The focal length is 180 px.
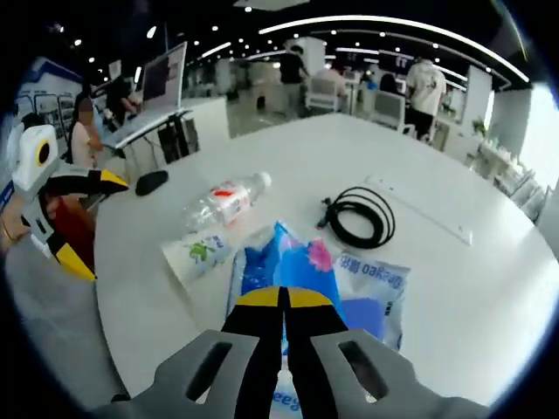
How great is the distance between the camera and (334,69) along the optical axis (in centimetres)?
230.2

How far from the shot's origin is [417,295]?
17.9cm

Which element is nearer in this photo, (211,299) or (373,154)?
(211,299)

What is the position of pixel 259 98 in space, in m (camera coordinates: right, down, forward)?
(-0.572, -2.690, 4.017)

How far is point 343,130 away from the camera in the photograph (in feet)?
2.179

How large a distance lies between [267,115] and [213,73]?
1.844 meters

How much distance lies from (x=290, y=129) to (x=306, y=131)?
0.060m

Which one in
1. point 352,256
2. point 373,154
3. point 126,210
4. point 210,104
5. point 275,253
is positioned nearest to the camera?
point 275,253

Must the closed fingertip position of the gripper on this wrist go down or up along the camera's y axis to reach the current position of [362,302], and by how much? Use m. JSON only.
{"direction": "down", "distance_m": 0.053}

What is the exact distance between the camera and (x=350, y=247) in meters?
0.249

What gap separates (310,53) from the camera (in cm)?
266.4

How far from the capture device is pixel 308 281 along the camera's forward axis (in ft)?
0.479

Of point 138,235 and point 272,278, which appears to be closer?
point 272,278

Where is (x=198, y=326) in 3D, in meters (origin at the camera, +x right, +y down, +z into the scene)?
(-0.096, 0.136, 0.163)

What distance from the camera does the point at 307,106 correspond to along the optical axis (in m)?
2.714

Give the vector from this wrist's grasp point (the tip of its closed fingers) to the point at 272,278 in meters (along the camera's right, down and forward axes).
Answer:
(-0.020, 0.002, 0.013)

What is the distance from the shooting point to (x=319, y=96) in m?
2.505

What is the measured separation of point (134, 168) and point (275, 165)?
0.791m

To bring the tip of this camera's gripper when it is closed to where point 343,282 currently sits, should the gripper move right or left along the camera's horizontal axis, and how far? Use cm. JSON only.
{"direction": "right", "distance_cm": 6.2}

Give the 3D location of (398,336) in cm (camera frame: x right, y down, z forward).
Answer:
(12.8, 14.4, 13.6)

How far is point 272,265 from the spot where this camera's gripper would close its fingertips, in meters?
0.032

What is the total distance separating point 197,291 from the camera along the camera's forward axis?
0.646ft

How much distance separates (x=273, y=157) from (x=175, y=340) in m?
0.439

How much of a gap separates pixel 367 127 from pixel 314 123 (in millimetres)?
250

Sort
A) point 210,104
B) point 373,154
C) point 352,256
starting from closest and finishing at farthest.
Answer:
1. point 352,256
2. point 373,154
3. point 210,104

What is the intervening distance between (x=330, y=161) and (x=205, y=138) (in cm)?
169.2

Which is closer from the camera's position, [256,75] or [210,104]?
[210,104]
